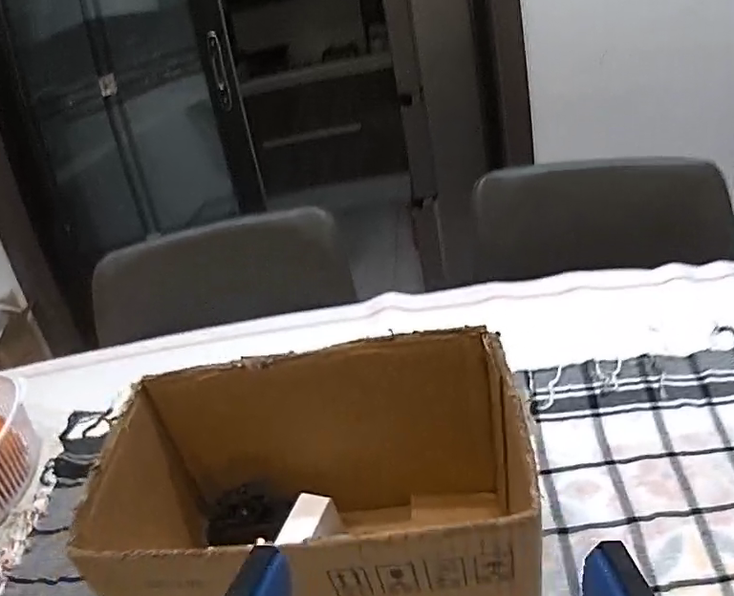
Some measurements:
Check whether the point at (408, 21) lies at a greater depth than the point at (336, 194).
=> no
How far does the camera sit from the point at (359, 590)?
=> around 9.4 in
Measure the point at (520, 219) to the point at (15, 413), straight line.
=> around 25.1 in
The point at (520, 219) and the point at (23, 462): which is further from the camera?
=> the point at (520, 219)
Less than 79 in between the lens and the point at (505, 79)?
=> yes
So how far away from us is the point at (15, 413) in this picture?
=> around 21.1 in
